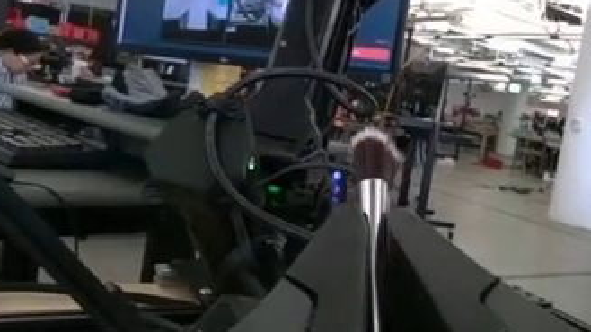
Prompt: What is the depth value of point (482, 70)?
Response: It's about 542.5 cm away.

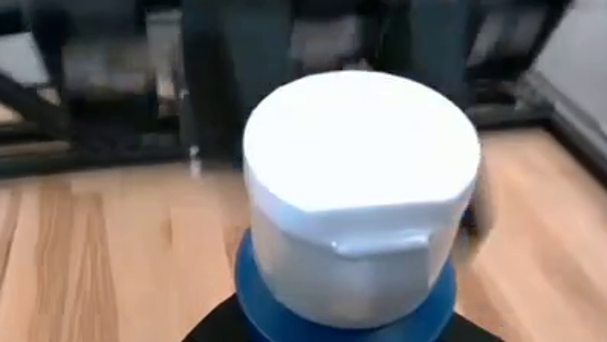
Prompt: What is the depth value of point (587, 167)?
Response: It's about 55.8 cm away.

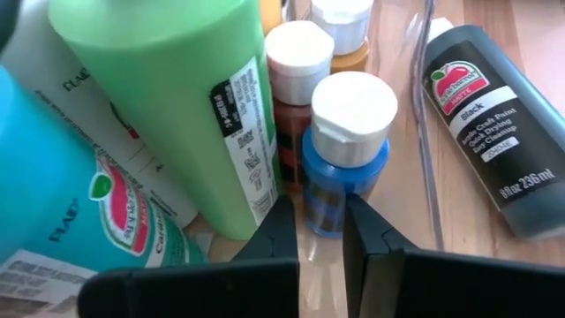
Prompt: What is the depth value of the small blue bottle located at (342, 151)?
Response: It's about 9.4 cm away.

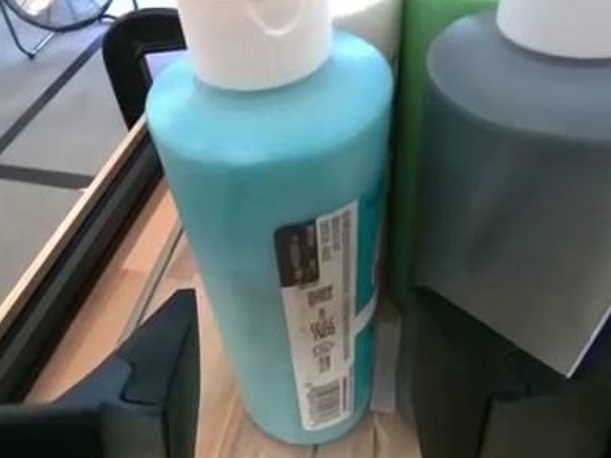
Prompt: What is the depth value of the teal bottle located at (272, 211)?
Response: It's about 8.8 cm away.

